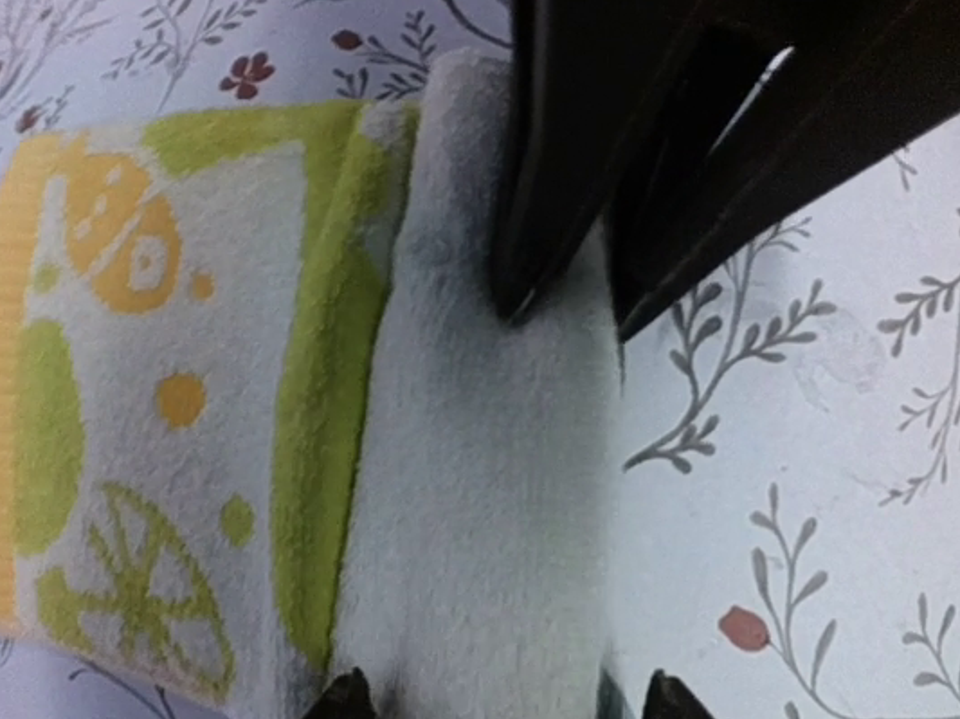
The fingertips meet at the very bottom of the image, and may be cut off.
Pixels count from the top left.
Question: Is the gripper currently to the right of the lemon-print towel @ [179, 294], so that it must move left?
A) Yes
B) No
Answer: A) Yes

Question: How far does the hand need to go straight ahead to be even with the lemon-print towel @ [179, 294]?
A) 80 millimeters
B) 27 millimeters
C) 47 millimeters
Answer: C) 47 millimeters

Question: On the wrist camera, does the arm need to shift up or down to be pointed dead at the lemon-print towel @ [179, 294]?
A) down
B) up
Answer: B) up

